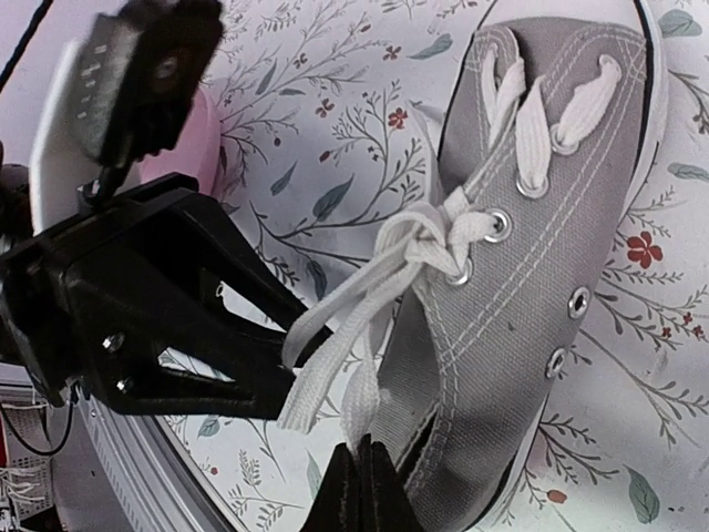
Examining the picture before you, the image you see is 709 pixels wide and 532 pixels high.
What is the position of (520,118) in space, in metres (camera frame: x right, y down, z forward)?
(0.047, -0.042, 0.096)

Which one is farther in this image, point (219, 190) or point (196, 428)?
point (219, 190)

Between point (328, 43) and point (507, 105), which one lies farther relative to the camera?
point (328, 43)

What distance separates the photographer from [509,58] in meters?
0.11

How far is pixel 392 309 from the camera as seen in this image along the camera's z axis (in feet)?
0.40

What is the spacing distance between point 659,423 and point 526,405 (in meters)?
0.07

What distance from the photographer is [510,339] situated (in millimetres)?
90

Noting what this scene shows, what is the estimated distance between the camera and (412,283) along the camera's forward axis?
0.11 m

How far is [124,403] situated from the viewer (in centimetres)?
11.0

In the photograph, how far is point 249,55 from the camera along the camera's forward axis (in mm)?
297

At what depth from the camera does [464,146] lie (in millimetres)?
131

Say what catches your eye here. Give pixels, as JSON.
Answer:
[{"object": "white lace", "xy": [377, 299]}]

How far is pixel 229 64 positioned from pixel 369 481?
0.36 m

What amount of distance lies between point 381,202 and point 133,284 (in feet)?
0.40

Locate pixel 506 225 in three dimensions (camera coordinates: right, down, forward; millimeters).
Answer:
(40, -10, 95)

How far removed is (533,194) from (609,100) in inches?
1.59

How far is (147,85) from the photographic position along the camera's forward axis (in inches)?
3.41

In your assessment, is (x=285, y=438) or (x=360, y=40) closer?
(x=285, y=438)
